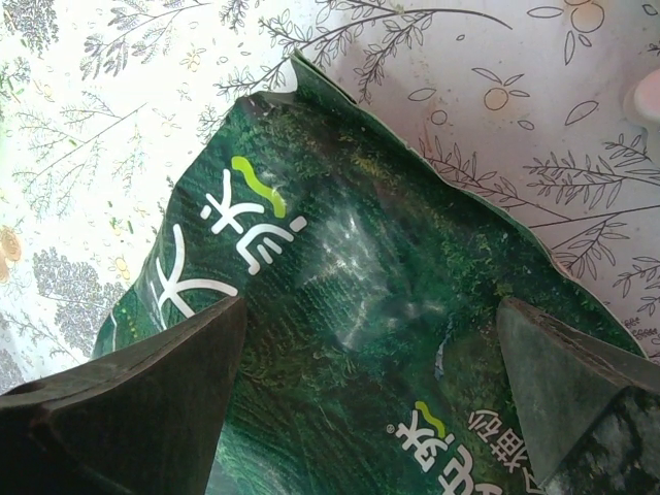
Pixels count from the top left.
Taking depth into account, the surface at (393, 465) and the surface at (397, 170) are 9.7 cm apart.
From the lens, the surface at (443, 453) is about 13.8 cm away.
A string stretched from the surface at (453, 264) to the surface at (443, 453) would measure 6.0 cm.
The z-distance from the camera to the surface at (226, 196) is 14.8 cm.
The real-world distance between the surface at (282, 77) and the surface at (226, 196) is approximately 8.3 cm.
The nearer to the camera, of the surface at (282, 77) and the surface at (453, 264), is the surface at (453, 264).
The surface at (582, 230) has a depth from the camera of 15.2 cm.
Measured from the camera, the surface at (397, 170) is 14.3 cm away.
